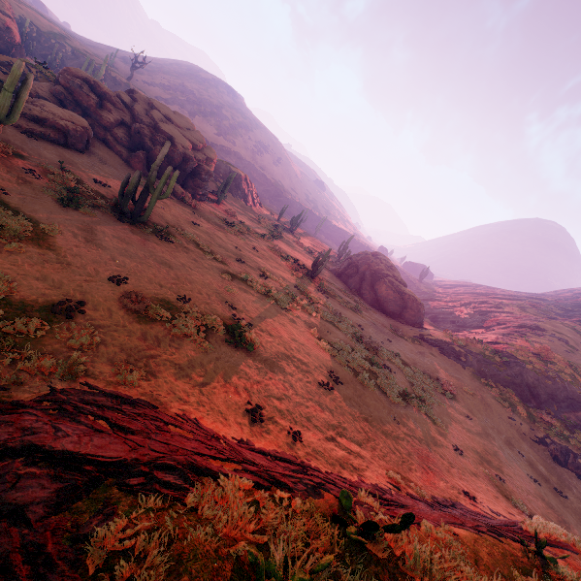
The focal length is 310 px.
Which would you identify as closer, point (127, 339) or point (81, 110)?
point (127, 339)

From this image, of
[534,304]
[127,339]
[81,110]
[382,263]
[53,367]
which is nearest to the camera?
[53,367]

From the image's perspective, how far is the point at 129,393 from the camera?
601cm

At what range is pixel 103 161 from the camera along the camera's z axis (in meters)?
19.6

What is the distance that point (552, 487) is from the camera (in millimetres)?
16189

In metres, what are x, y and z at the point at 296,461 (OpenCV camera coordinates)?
(0.13, 3.76, 6.85)

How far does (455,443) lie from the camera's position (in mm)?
13805

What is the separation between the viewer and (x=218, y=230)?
2209cm

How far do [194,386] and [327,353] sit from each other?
783 cm

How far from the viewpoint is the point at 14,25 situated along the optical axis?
34810 mm

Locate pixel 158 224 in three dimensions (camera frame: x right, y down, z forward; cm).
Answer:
(-679, -340, 1612)

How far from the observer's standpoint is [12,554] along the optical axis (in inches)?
82.8

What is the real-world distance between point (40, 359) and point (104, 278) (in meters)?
3.99

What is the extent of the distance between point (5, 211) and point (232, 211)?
21.6 m

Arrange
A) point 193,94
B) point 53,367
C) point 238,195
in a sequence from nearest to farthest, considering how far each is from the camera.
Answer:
point 53,367 → point 238,195 → point 193,94

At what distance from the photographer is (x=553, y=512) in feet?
44.3

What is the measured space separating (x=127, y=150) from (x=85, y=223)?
14.2 meters

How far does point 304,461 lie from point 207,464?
4.10 meters

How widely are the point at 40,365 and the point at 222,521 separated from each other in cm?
509

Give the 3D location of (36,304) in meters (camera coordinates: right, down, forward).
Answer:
(-5.63, 0.30, 7.00)

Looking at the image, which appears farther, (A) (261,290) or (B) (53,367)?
(A) (261,290)

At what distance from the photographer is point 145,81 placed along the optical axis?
65.9 metres

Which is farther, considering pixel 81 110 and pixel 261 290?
pixel 81 110
